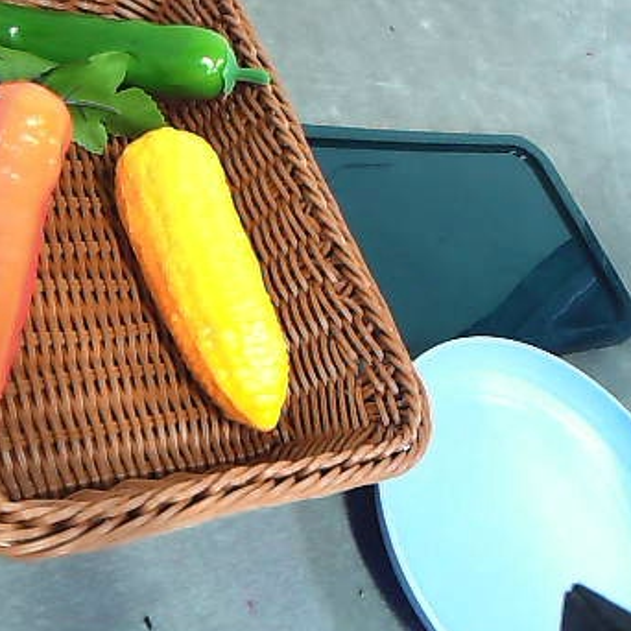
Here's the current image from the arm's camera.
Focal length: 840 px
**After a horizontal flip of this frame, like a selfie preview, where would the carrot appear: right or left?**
Right

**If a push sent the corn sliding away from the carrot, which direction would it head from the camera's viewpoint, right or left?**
Right

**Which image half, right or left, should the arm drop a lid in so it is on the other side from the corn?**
Right

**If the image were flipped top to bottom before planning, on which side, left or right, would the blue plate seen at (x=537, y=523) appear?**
Right

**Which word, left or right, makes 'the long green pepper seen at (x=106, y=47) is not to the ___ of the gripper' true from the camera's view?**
Right

